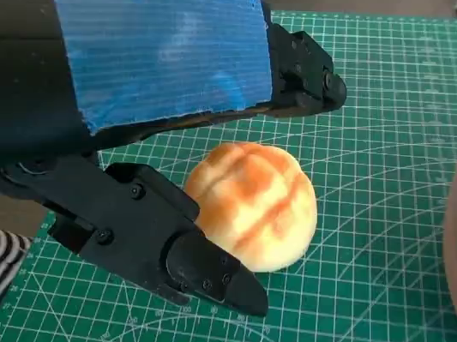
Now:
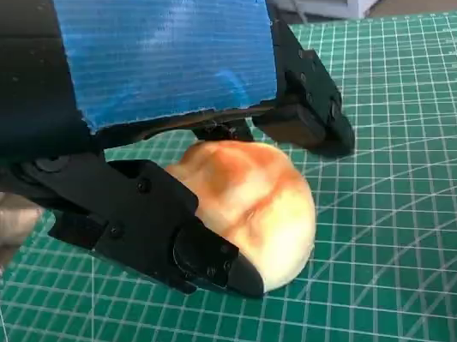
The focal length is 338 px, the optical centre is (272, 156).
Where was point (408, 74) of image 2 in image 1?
[387, 80]
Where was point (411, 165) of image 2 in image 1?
[385, 167]
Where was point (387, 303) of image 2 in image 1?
[362, 277]
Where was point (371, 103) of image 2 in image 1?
[356, 106]
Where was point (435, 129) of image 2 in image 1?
[405, 136]
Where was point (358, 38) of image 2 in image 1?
[346, 35]
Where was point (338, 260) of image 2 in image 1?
[326, 243]
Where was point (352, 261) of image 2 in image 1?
[337, 245]
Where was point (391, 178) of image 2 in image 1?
[369, 178]
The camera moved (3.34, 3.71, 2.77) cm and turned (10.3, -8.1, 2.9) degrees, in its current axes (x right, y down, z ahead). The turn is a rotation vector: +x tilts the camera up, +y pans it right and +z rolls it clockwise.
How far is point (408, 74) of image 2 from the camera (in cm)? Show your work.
Same point in image 1: (387, 80)
Lens distortion: small
Corrected for the turn = (387, 80) rotated by (-10.3, 8.1, -2.9) degrees = (437, 132)
Disparity in y = 132 - 74 = 58 px
Pixels from centre = 132 - 156 = -24 px
Depth = (focal length * move down - pixels from centre * move ahead) / disparity = (338 * 3.71 - (-24) * 2.77) / 58 = (1253.98 - (-66.48)) / 58 = 1320.46 / 58 = 22.8 cm
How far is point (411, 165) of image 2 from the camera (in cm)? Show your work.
Same point in image 1: (385, 167)
Lens distortion: small
Corrected for the turn = (385, 167) rotated by (-10.3, 8.1, -2.9) degrees = (447, 224)
Disparity in y = 224 - 165 = 59 px
Pixels from centre = 224 - 156 = 68 px
Depth = (focal length * move down - pixels from centre * move ahead) / disparity = (338 * 3.71 - 68 * 2.77) / 59 = (1253.98 - 188.36) / 59 = 1065.62 / 59 = 18.1 cm
